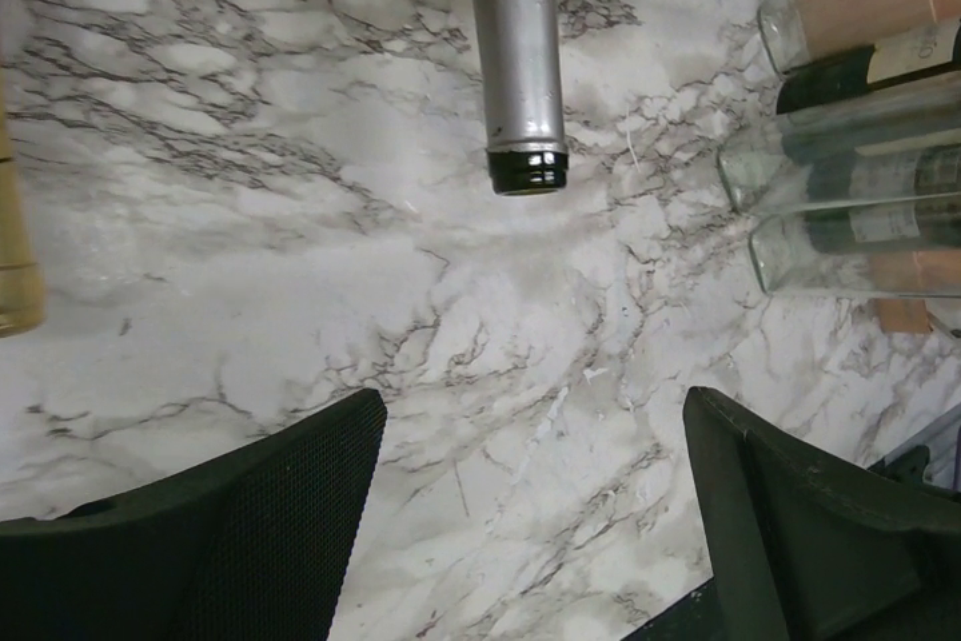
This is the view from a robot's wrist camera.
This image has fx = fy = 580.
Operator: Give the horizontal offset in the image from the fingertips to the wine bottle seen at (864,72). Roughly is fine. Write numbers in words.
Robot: right: twenty-one centimetres
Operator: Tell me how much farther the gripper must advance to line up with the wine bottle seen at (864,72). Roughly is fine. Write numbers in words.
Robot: twenty-nine centimetres
